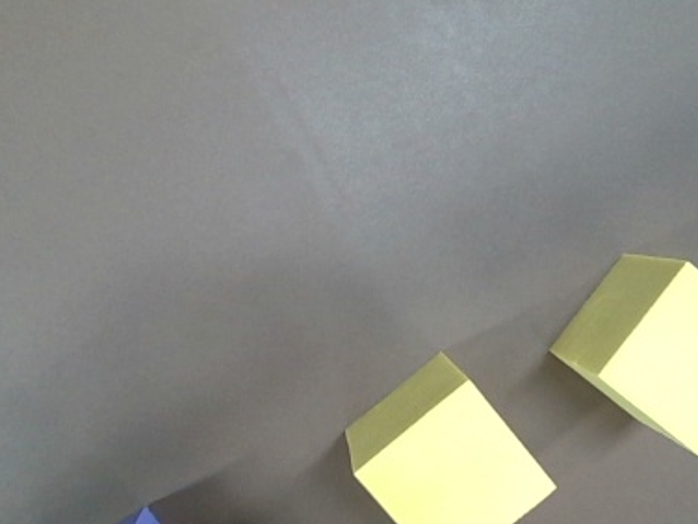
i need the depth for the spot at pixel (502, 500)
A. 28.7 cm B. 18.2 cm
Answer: A. 28.7 cm
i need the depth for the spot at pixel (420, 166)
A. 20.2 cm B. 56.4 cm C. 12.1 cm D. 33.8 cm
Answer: D. 33.8 cm
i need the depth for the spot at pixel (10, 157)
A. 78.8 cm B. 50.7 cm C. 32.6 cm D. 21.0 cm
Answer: C. 32.6 cm
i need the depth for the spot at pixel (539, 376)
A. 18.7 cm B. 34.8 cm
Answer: B. 34.8 cm
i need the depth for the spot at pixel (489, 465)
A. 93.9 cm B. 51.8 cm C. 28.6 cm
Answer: C. 28.6 cm
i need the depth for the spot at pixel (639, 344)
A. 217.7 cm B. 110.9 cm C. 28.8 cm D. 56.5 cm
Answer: C. 28.8 cm
